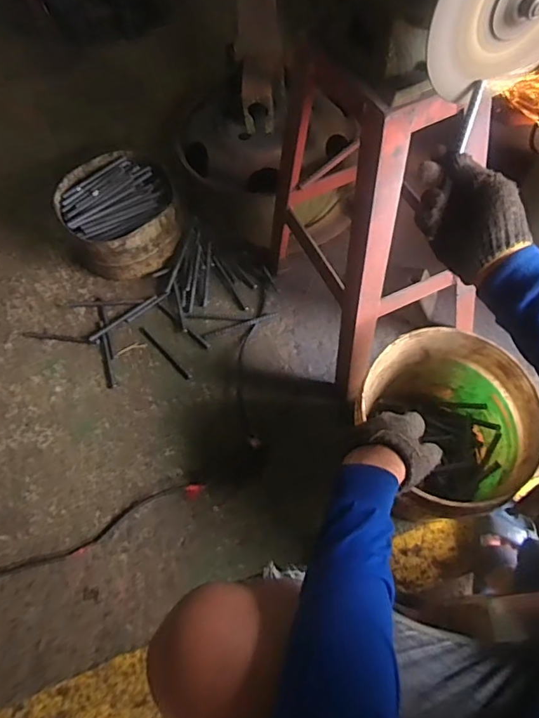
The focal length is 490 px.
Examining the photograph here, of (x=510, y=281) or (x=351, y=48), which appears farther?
(x=351, y=48)

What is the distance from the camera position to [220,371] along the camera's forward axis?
1178 mm

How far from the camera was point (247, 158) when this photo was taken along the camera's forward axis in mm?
1163

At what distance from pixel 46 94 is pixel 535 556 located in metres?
2.00

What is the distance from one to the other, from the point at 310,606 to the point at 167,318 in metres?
0.88

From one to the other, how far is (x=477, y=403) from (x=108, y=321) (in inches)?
34.73

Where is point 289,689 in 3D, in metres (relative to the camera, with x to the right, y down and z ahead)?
(0.019, 0.258, 0.440)

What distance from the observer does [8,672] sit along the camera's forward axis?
0.99 m

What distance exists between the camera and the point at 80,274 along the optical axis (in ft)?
4.40

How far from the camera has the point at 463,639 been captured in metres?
0.55

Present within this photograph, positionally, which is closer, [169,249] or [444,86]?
[444,86]

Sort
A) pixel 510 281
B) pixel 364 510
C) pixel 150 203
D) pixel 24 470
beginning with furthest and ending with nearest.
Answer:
pixel 150 203, pixel 24 470, pixel 364 510, pixel 510 281

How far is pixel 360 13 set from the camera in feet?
1.86

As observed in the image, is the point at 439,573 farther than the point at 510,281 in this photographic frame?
Yes

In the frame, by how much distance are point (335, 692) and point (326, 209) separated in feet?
3.47

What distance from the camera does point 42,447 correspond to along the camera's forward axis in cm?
112.1

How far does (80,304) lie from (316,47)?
89.8 centimetres

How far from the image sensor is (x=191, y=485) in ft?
3.55

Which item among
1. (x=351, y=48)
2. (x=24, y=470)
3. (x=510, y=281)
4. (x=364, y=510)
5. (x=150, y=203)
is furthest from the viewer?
(x=150, y=203)

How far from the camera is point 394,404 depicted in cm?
103.4

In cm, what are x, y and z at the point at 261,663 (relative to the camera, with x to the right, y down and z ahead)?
(-0.4, 25.1, 46.3)

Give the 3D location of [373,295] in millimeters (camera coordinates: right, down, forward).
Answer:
(189, -118, 862)

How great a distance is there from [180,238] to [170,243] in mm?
34
